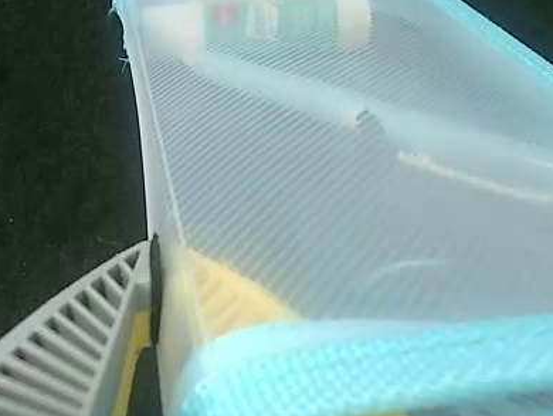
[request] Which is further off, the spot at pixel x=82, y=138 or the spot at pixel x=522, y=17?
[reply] The spot at pixel x=522, y=17.
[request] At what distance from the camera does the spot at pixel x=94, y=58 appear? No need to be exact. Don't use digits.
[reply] Twenty-six centimetres.
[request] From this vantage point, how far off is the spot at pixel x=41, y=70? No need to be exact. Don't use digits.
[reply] Twenty-six centimetres.
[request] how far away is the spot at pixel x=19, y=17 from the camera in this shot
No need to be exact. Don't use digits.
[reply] Twenty-six centimetres.
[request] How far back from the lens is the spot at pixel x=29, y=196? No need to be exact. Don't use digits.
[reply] Twenty-four centimetres.
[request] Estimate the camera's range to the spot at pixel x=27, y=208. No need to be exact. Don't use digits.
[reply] Twenty-four centimetres.
